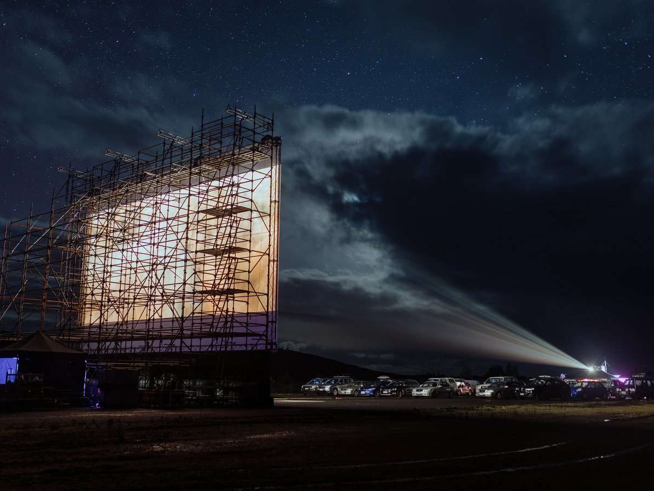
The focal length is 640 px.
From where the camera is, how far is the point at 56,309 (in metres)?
42.6

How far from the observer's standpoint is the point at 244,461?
10401 mm

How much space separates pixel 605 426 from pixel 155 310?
2701 cm

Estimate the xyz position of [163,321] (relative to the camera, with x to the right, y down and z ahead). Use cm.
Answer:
(-987, 458, 3861)

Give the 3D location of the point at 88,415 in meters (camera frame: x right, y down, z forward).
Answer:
(-7.86, 5.58, 21.06)

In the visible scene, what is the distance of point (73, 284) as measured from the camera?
42.6 meters

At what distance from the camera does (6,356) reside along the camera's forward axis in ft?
90.4

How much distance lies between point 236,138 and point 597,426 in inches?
961

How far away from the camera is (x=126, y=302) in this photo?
39196 mm

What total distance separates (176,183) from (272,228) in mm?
8217

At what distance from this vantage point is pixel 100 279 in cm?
4159

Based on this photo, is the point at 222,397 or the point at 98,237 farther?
the point at 98,237

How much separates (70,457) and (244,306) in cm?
2469

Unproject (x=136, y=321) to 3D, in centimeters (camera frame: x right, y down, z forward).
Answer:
(-1175, 465, 3954)

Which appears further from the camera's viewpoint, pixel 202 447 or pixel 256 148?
pixel 256 148

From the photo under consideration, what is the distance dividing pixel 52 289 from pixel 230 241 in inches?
580

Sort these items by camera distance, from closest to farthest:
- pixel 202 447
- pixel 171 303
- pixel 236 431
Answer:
pixel 202 447
pixel 236 431
pixel 171 303

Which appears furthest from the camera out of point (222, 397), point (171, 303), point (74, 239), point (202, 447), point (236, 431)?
point (74, 239)

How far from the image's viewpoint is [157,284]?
37.5m

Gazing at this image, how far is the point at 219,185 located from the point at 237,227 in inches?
152

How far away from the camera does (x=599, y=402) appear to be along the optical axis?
119 ft

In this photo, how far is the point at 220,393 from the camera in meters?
30.7

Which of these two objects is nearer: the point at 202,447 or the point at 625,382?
the point at 202,447
